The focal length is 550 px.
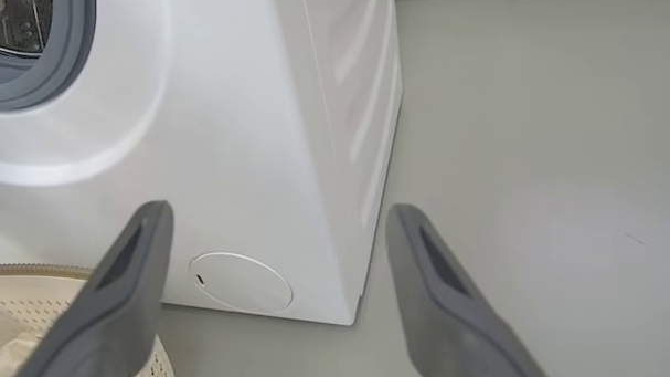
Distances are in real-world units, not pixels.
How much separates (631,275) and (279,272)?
342mm

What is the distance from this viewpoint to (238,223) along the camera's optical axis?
458 mm

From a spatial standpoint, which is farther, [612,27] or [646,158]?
[612,27]

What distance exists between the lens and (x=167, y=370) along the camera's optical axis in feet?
1.640

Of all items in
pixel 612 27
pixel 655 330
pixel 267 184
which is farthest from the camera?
pixel 612 27

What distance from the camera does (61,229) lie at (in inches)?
20.49

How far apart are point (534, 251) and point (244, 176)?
34.2 cm

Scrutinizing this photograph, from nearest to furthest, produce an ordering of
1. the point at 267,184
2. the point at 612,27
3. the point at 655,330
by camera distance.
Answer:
1. the point at 267,184
2. the point at 655,330
3. the point at 612,27

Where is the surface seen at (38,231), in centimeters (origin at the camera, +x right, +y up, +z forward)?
(-30.7, -4.6, 53.2)

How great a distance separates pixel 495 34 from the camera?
2.881 ft

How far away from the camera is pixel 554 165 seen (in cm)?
67.7

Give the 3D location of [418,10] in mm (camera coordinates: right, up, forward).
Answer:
(152, 324, 977)

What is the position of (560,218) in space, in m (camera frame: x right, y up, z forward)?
(0.242, -0.030, 0.626)

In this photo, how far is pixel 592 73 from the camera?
77.5 cm

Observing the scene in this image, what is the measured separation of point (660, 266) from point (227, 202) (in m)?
0.425

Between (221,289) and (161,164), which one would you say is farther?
(221,289)

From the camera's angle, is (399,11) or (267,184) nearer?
(267,184)

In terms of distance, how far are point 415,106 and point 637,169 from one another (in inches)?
11.04

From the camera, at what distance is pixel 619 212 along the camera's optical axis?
61.8 centimetres

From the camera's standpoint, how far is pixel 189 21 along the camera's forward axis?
0.318m

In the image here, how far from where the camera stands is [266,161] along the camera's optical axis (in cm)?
39.7

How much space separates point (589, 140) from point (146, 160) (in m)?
0.536

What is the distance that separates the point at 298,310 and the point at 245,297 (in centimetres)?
5.4
